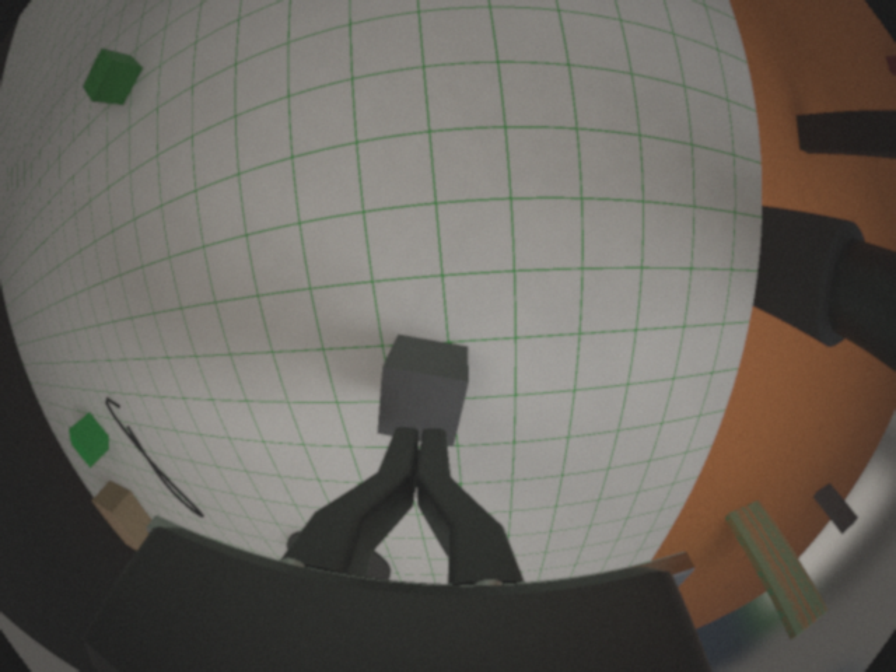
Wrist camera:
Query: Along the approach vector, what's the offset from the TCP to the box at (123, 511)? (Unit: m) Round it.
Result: 0.03 m
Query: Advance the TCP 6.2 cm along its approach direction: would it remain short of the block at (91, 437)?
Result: no
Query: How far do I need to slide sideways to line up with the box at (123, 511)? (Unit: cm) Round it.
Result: left: 37 cm
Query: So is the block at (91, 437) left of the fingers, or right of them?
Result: left
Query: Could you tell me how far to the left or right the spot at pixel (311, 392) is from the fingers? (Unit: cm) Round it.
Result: left: 6 cm
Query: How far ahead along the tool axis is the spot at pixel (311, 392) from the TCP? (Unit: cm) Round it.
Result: 5 cm
